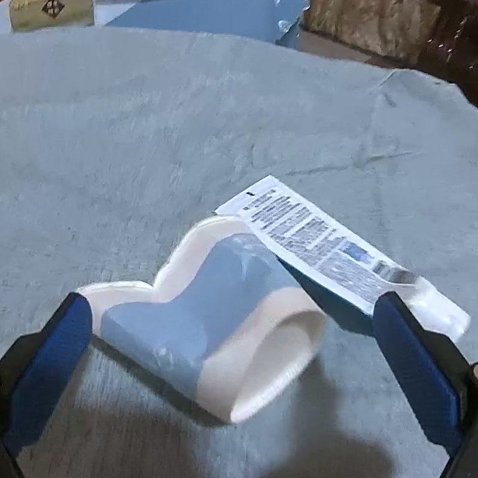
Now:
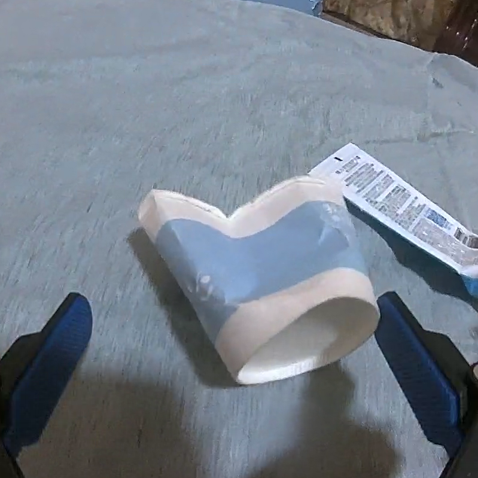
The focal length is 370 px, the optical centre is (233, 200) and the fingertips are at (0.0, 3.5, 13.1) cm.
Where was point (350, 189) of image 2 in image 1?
[256, 225]
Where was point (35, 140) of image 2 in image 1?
out of view
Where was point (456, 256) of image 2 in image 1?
[368, 294]
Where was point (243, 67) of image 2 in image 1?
[177, 105]
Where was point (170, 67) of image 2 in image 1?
[104, 110]
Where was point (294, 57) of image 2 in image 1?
[232, 89]
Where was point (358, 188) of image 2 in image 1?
[265, 223]
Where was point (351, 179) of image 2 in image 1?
[259, 214]
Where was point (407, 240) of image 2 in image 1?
[311, 279]
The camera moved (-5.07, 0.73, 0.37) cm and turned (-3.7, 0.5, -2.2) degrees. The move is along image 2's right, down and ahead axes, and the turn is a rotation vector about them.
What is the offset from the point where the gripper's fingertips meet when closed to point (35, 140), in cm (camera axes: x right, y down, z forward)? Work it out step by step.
Same point in image 1: out of view, so can't triangulate
Depth ≈ 19.3 cm
Right of the camera ≈ -11.7 cm
Down from the camera ≈ -3.5 cm
Offset = (right, down, depth) − fingertips = (-11.7, -3.5, 19.3) − (0.0, 3.5, 13.1) = (-11.7, -7.0, 6.2) cm
Would the fingertips close on that exact spot? no
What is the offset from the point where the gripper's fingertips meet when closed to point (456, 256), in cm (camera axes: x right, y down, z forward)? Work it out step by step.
Same point in image 1: (368, 294)
Lens distortion: too large to triangulate
Depth ≈ 15.4 cm
Right of the camera ≈ 10.8 cm
Down from the camera ≈ 2.8 cm
Offset = (right, down, depth) − fingertips = (10.8, 2.8, 15.4) − (0.0, 3.5, 13.1) = (10.8, -0.7, 2.3) cm
Would the fingertips close on that exact spot? no
